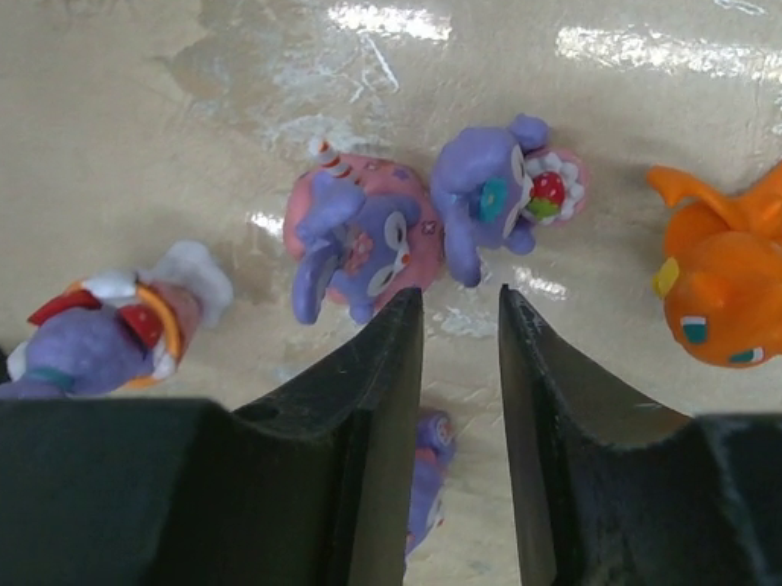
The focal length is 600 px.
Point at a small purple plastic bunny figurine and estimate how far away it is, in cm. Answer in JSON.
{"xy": [480, 178], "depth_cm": 13.9}
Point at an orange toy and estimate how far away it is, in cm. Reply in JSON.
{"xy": [731, 282], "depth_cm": 15.5}
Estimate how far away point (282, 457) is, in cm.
4.4
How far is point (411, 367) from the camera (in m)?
0.116
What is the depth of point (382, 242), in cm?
18.7
